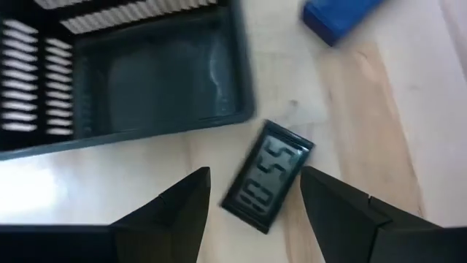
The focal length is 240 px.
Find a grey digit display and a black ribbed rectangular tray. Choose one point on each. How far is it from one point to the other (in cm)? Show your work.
Grey digit display: at (266, 177), depth: about 14.6 cm
Black ribbed rectangular tray: at (153, 80), depth: about 17.6 cm
Difference across the image: about 10.5 cm
Depth difference = 17.6 - 14.6 = 3.0 cm
Total distance = sqrt(difference across the image^2 + depth difference^2) = sqrt(10.5^2 + 3.0^2) = 10.9 cm
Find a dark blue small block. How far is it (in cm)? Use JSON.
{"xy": [337, 16], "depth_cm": 14.7}
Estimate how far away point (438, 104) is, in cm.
14.5
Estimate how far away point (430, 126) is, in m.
0.144
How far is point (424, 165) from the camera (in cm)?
14.2
